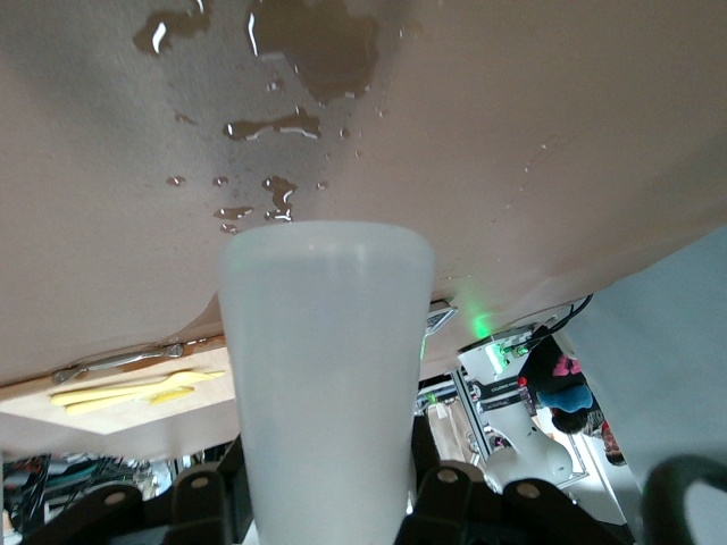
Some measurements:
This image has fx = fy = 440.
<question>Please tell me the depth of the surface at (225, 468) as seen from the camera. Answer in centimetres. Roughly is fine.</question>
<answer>12cm</answer>
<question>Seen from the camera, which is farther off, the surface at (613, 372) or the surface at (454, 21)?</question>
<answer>The surface at (613, 372)</answer>
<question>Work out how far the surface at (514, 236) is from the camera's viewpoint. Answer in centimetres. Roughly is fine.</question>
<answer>48cm</answer>
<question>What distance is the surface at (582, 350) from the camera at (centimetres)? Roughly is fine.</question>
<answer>204cm</answer>
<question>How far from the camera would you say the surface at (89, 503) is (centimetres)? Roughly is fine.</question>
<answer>10cm</answer>
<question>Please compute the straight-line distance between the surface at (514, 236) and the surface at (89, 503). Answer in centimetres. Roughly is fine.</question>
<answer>45cm</answer>
